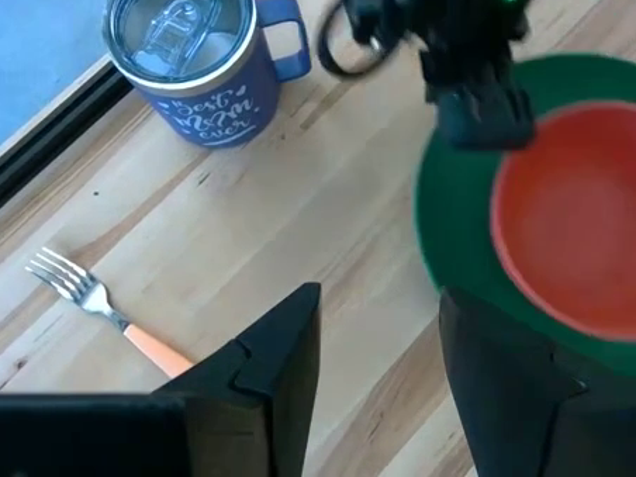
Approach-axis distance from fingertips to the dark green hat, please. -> I'd need a view that shows the dark green hat, and this one doesn't.
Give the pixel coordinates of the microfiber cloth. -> The camera can't see the microfiber cloth from here.
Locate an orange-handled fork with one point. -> (104, 313)
